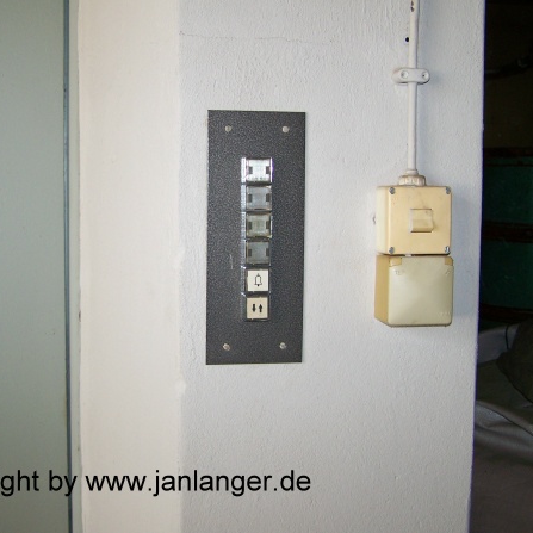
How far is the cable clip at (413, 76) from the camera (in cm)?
82.9
